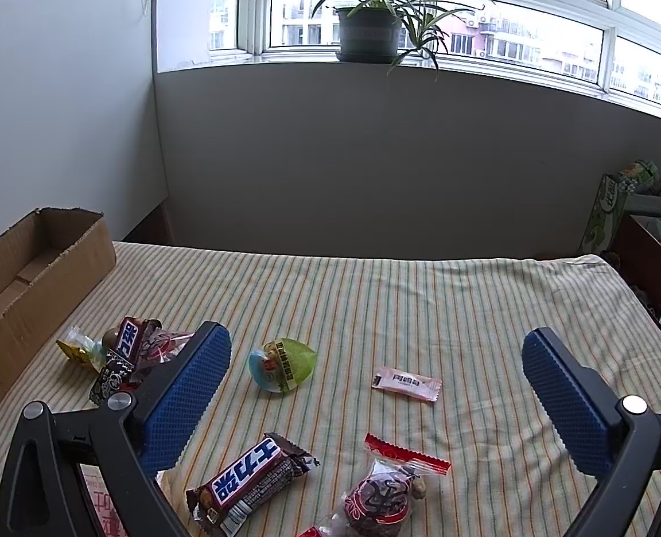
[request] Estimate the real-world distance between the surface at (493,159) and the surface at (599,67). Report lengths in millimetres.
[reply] 1143
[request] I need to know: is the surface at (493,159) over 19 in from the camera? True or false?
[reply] True.
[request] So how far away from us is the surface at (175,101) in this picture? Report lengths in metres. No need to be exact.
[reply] 0.69
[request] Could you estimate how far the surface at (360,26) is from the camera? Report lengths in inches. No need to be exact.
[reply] 23
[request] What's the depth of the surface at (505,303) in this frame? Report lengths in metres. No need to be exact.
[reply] 0.31
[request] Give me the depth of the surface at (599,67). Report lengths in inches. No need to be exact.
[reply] 42
